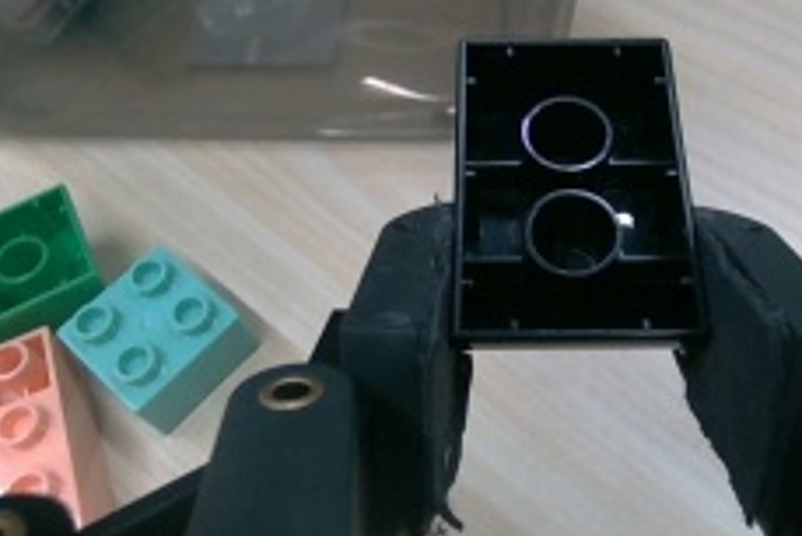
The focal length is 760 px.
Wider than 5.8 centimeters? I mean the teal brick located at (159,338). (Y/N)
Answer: N
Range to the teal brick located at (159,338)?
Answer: 0.181 meters
